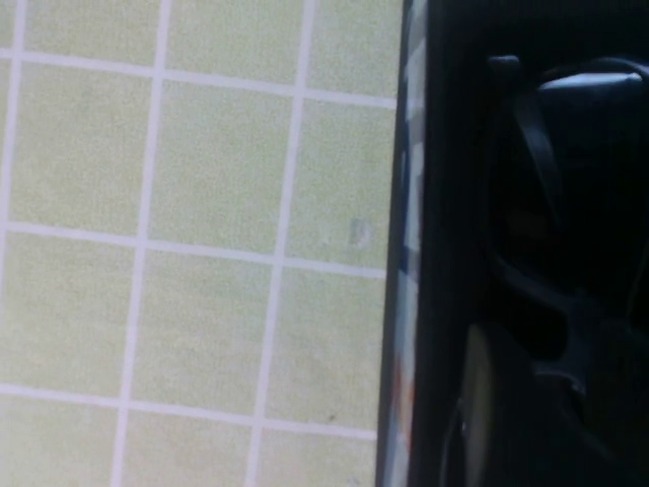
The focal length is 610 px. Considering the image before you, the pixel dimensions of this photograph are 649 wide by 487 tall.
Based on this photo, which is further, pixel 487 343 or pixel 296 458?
pixel 296 458

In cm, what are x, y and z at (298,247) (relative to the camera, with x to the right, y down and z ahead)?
(-0.7, -0.3, 17.8)

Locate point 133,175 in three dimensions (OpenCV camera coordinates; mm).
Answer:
(-54, -23, 175)

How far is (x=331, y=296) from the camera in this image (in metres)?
0.18

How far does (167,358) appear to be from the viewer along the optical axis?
18.2 centimetres

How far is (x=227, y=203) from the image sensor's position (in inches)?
6.98

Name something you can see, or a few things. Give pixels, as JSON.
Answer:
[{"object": "black glasses", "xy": [537, 213]}, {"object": "case", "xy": [405, 255]}, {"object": "greyish lens", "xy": [476, 407]}]

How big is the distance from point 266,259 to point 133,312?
0.138ft

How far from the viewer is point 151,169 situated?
17.6 centimetres

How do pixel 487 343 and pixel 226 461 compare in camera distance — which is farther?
pixel 226 461

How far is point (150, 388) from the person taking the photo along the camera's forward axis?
0.18 metres

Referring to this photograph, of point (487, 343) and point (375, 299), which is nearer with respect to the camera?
point (487, 343)

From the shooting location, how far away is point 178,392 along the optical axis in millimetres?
183

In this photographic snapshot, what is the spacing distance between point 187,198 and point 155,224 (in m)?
0.01

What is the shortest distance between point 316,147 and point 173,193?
4.3cm

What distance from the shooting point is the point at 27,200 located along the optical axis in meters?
0.17

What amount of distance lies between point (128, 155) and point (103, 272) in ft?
0.11

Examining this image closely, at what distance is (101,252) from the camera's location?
179mm
